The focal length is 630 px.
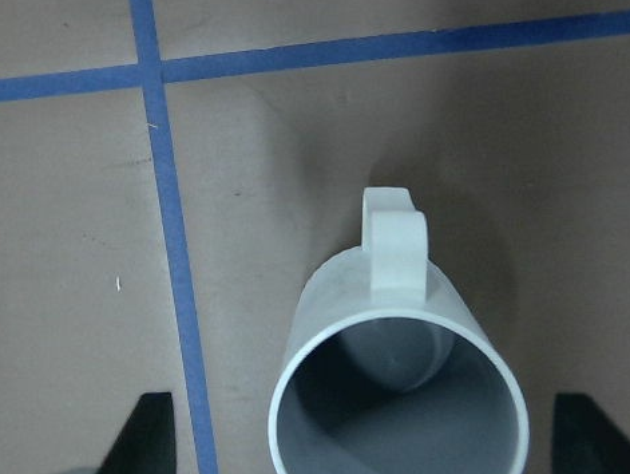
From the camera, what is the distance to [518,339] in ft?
0.990

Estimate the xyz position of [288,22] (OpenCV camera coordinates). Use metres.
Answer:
(-0.012, -0.093, 0.266)

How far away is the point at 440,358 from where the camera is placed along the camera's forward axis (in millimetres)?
294

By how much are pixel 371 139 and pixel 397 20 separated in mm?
52

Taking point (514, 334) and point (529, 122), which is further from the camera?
point (514, 334)

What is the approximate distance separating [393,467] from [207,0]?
210 mm

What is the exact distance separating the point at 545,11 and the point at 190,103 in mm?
158

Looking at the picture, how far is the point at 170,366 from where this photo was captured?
316 millimetres

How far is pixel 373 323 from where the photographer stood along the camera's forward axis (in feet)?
0.964

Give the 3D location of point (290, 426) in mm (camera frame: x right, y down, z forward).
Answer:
(-9, 69, 232)

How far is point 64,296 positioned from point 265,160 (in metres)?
0.122

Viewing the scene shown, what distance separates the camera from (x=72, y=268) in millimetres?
303

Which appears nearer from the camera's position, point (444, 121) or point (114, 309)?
point (444, 121)

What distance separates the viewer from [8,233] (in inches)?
11.79

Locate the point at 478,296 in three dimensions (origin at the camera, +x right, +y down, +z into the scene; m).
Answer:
(0.077, 0.028, 0.296)

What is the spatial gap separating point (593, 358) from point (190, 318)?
194 mm

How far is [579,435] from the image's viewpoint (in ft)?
0.401

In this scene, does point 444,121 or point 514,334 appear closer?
point 444,121

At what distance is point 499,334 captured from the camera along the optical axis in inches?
11.87

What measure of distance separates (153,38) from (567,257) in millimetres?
211

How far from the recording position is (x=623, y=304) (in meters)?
0.293
